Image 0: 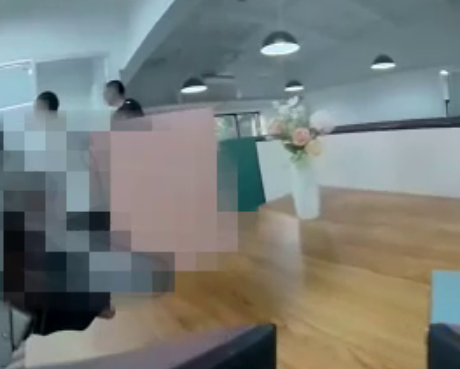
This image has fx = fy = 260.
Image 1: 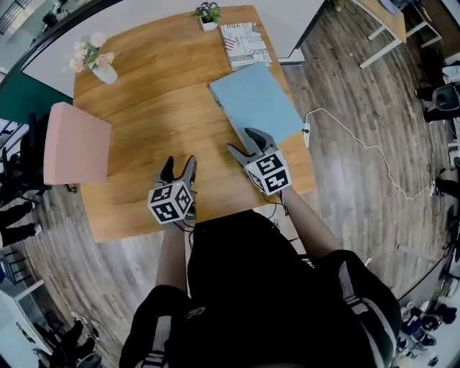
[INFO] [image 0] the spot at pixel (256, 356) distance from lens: 82 mm
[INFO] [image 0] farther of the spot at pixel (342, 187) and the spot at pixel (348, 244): the spot at pixel (342, 187)
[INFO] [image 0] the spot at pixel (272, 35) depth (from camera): 3323 mm
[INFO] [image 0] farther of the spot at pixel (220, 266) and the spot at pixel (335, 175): the spot at pixel (335, 175)
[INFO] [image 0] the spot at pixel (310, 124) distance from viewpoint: 622 mm
